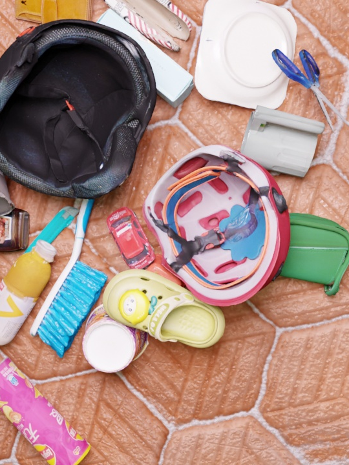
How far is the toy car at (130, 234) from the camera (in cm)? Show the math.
Edge pixels: (115, 210), (145, 268)
True size ≈ 10.4 cm
Size in the image = √((145 - 115)² + (268 - 210)²) = 65 px
Focal length ≈ 590 px
Depth = focal length · true size / size in the image = 590 · 10.4 / 65 = 94.4 cm
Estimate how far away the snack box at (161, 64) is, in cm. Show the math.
Edge pixels: (97, 20), (188, 95)
True size ≈ 18.6 cm
Size in the image = √((188 - 97)² + (95 - 20)²) = 118 px
Depth = focal length · true size / size in the image = 590 · 18.6 / 118 = 93.0 cm
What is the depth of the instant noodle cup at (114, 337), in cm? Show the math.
Edge pixels: (88, 315), (144, 351)
True size ≈ 10.8 cm
Size in the image = √((144 - 88)² + (351 - 315)²) = 67 px
Depth = focal length · true size / size in the image = 590 · 10.8 / 67 = 95.1 cm
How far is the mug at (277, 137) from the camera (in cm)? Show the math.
Edge pixels: (244, 132), (315, 151)
True size ≈ 11.1 cm
Size in the image = √((315 - 244)² + (151 - 132)²) = 73 px
Depth = focal length · true size / size in the image = 590 · 11.1 / 73 = 89.7 cm
